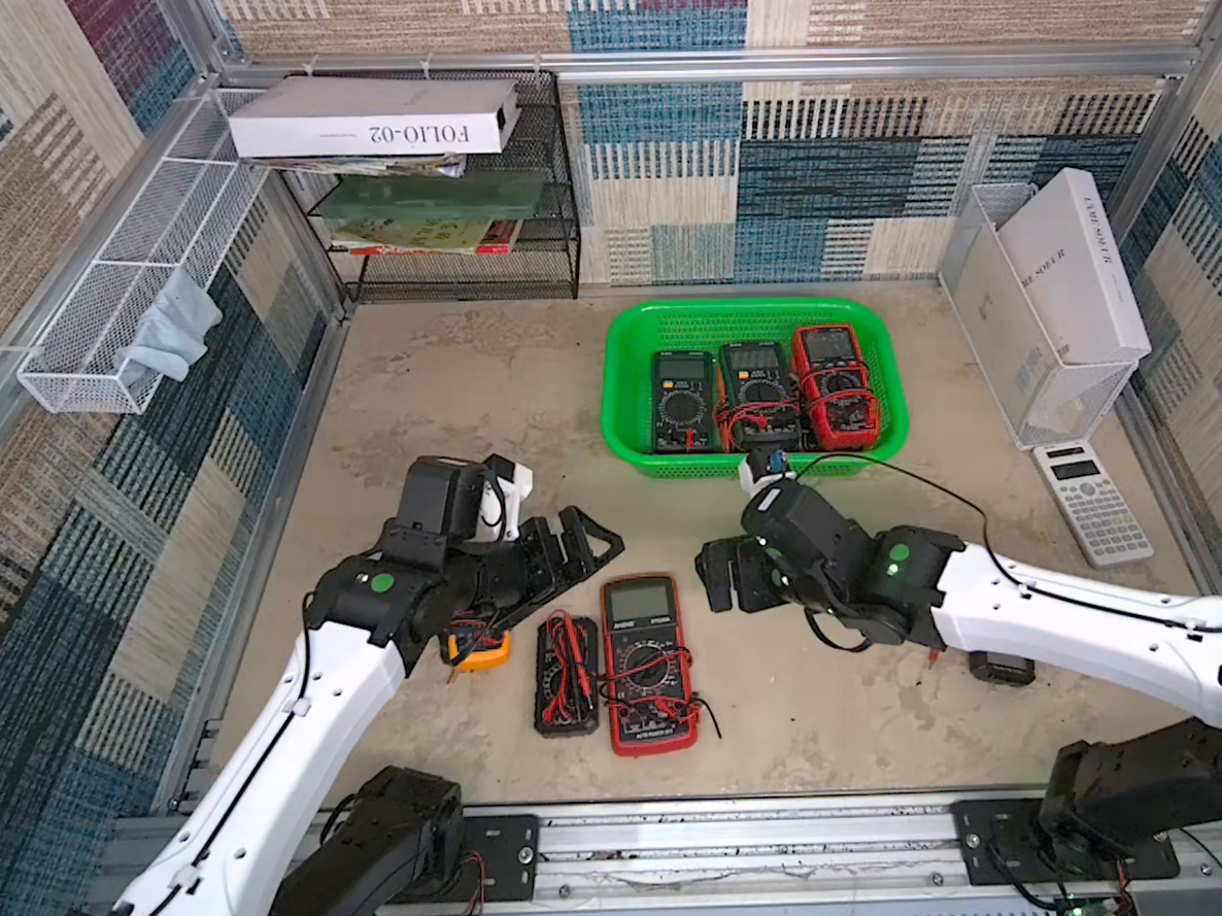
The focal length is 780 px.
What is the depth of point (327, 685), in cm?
49.0
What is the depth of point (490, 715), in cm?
83.8
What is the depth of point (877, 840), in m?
0.772
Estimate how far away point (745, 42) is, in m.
0.957
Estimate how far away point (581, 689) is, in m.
0.811
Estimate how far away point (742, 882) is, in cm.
74.4
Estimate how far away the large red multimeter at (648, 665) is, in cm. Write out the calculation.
Physical size ≈ 18.6 cm
Edges: (638, 576), (658, 754)
Size in pixels = √((658 − 638)² + (754 − 576)²) = 179 px
Distance from the camera = focal length × physical size / size in pixels = 780 × 18.6 / 179 = 81.1 cm
